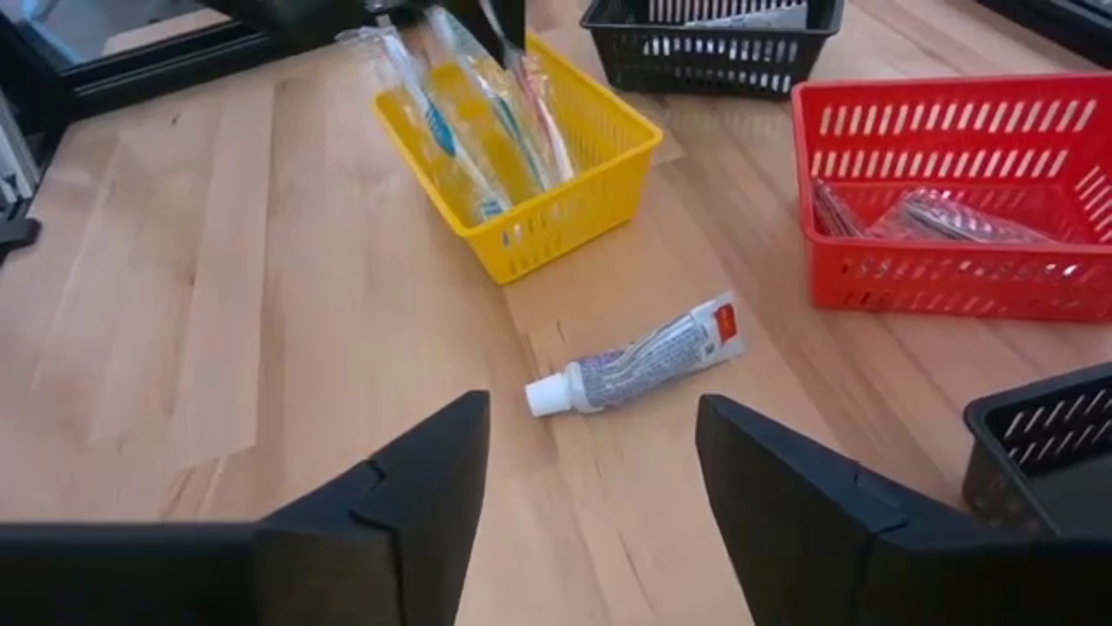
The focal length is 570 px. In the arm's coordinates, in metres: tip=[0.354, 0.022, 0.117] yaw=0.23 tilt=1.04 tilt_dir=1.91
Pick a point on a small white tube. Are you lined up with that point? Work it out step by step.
Small white tube: pixel (603, 379)
Where the gripper would land, going straight down: (641, 583)
Gap right in the picture ≈ -0.008 m
Gap up in the picture ≈ 0.079 m
Picture right, in the arm's axes = (cos(yaw), sin(yaw)) = (cos(0.23), sin(0.23)) = (0.974, 0.228)
Picture up, in the arm's axes = (-sin(yaw), cos(yaw)) = (-0.228, 0.974)
Move = gap right × picture right + gap up × picture up = -0.008 × (0.974, 0.228) + 0.079 × (-0.228, 0.974) = (-0.026, 0.075) m
New position = tip + move = (0.354, 0.022) + (-0.026, 0.075) = (0.328, 0.097) m
Length of the move = √((-0.026)² + 0.075²) = 0.079 m
Lined up (within 0.02 m)? 0.079 ≥ 0.02, so no
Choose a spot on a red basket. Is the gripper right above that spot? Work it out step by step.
Red basket: pixel (998, 139)
Where the gripper would land, going straight down: (641, 583)
Gap right in the picture ≈ 0.197 m
Gap up in the picture ≈ 0.190 m
Picture right, in the arm's axes = (cos(yaw), sin(yaw)) = (cos(0.23), sin(0.23)) = (0.974, 0.228)
Picture up, in the arm's axes = (-sin(yaw), cos(yaw)) = (-0.228, 0.974)
Move = gap right × picture right + gap up × picture up = 0.197 × (0.974, 0.228) + 0.190 × (-0.228, 0.974) = (0.149, 0.230) m
New position = tip + move = (0.354, 0.022) + (0.149, 0.230) = (0.503, 0.252) m
Length of the move = √(0.149² + 0.230²) = 0.274 m
Lined up (within 0.02 m)? 0.274 ≥ 0.02, so no
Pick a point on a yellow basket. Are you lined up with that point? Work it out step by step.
Yellow basket: pixel (565, 216)
Where the gripper would land, going straight down: (641, 583)
Gap right in the picture ≈ -0.021 m
Gap up in the picture ≈ 0.164 m
Picture right, in the arm's axes = (cos(yaw), sin(yaw)) = (cos(0.23), sin(0.23)) = (0.974, 0.228)
Picture up, in the arm's axes = (-sin(yaw), cos(yaw)) = (-0.228, 0.974)
Move = gap right × picture right + gap up × picture up = -0.021 × (0.974, 0.228) + 0.164 × (-0.228, 0.974) = (-0.058, 0.155) m
New position = tip + move = (0.354, 0.022) + (-0.058, 0.155) = (0.296, 0.177) m
Length of the move = √((-0.058)² + 0.155²) = 0.165 m
Lined up (within 0.02 m)? 0.165 ≥ 0.02, so no
